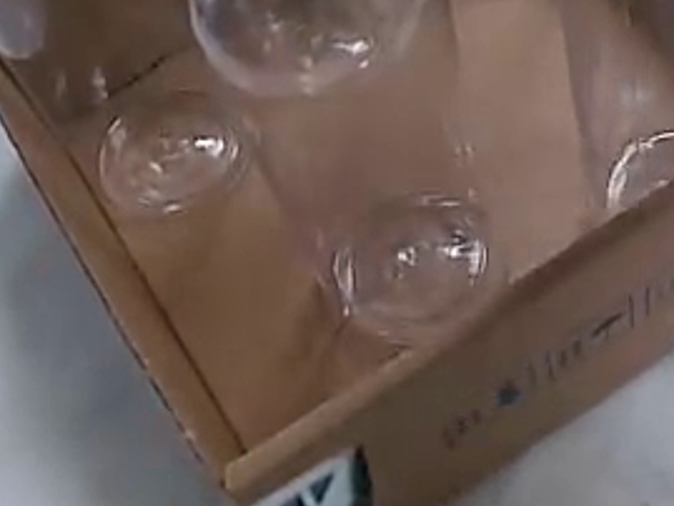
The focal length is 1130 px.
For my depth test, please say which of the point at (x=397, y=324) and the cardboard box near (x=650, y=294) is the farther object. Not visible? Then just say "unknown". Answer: the point at (x=397, y=324)
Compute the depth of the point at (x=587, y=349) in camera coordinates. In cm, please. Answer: 25.4 centimeters
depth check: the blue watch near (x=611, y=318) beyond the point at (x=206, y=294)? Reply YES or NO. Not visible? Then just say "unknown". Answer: unknown
